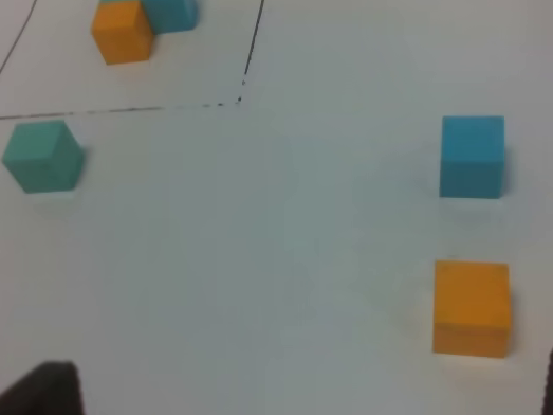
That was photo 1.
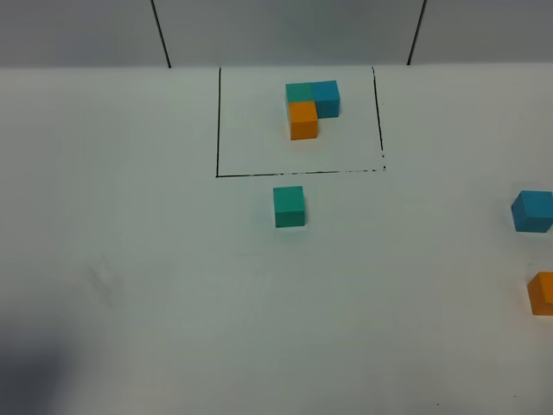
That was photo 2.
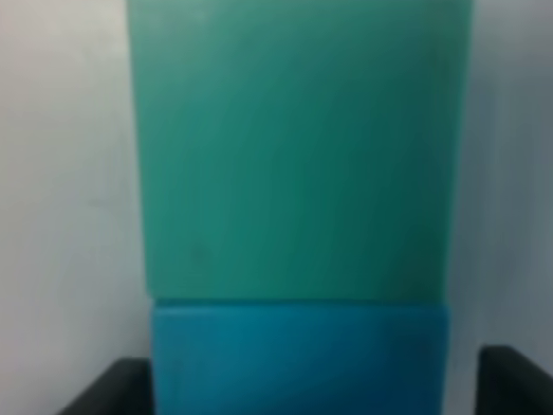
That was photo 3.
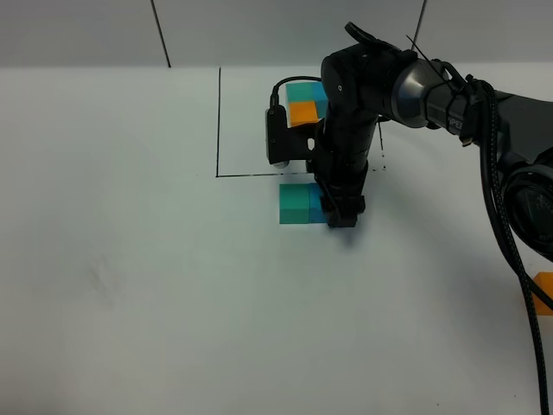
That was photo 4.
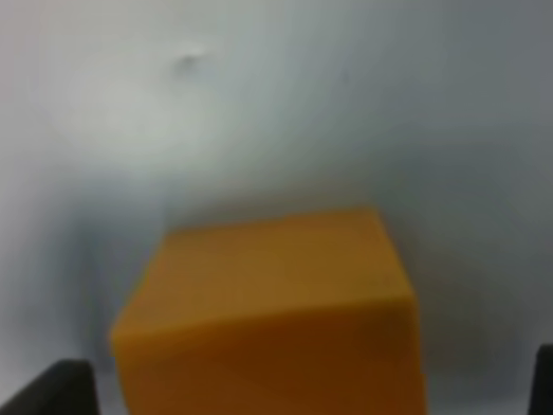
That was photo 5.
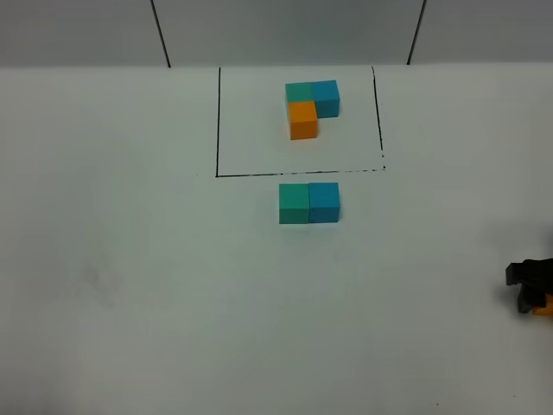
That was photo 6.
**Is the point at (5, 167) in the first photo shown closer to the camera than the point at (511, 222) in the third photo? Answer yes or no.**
no

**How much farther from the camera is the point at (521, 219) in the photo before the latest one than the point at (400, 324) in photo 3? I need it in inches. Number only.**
1.1

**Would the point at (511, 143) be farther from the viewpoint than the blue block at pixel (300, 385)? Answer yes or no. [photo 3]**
yes

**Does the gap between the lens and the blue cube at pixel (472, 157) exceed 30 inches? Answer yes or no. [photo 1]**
no

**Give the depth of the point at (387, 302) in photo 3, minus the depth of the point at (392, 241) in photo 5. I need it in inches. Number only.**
-1.3

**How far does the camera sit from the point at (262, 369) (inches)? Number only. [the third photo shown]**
3.5

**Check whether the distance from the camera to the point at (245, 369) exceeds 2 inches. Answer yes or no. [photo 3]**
yes

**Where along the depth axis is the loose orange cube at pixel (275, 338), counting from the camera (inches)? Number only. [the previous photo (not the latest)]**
3.5

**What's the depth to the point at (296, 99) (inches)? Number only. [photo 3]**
3.2

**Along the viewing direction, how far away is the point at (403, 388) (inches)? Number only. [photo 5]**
3.5

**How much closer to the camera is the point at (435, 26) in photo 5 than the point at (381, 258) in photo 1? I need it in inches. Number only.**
12.3

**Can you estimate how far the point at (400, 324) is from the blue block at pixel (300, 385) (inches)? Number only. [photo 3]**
0.7

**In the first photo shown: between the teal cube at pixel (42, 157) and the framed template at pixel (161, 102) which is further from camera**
framed template

